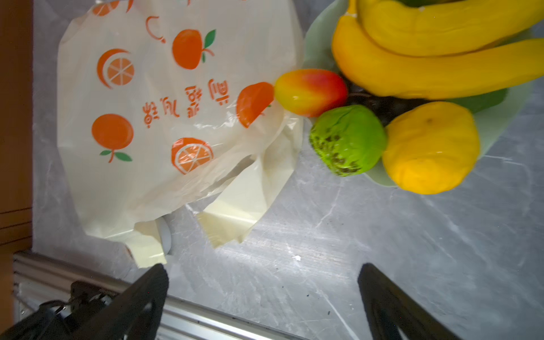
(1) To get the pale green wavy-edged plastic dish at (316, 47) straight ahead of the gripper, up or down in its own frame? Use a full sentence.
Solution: To aim directly at the pale green wavy-edged plastic dish at (316, 47), the end effector must shift, in its own frame, up.
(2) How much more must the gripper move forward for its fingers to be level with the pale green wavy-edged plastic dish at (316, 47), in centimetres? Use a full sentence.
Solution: Projected onto the approach axis, the distance from the fingertips to the pale green wavy-edged plastic dish at (316, 47) comes to 21.5 cm.
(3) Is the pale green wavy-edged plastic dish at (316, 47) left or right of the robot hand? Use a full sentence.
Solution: Relative to the gripper, the pale green wavy-edged plastic dish at (316, 47) is on the right.
